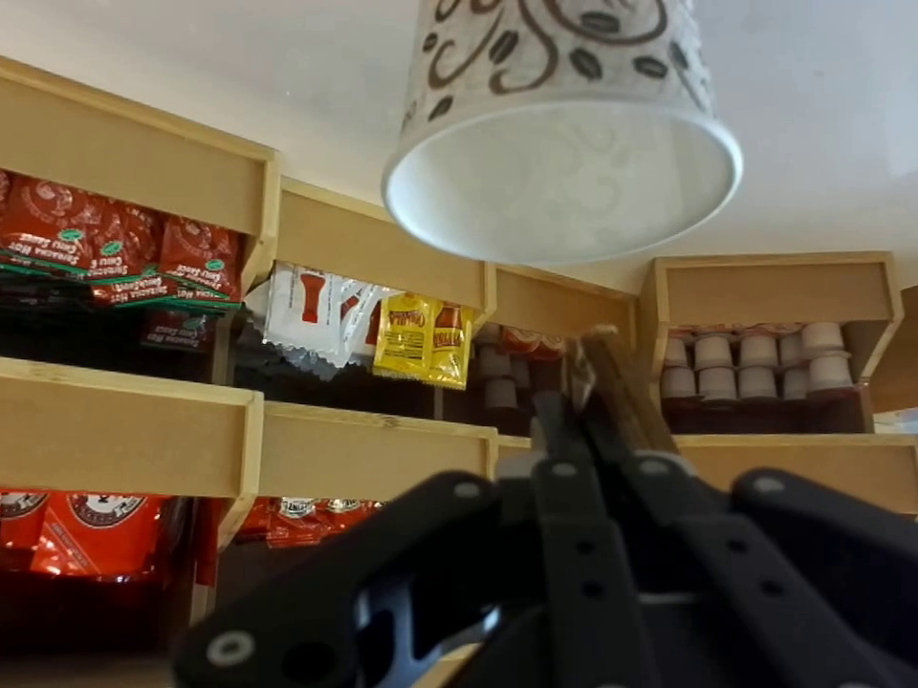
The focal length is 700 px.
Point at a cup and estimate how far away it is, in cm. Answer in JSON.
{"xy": [561, 182], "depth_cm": 21.2}
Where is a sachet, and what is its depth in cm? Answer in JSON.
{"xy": [621, 381], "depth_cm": 15.8}
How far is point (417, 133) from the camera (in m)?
0.16
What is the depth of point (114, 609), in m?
0.38
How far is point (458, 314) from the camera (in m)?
0.46
